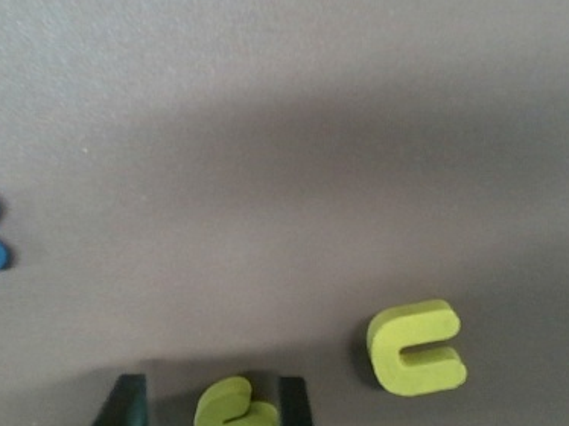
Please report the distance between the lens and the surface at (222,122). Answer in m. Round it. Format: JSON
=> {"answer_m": 0.15}
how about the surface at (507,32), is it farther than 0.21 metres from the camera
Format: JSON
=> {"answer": false}
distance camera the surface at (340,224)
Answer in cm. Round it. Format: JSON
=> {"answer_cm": 16}
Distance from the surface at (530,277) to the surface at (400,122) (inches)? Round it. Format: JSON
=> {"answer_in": 2}
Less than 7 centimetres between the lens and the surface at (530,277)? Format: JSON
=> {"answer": false}
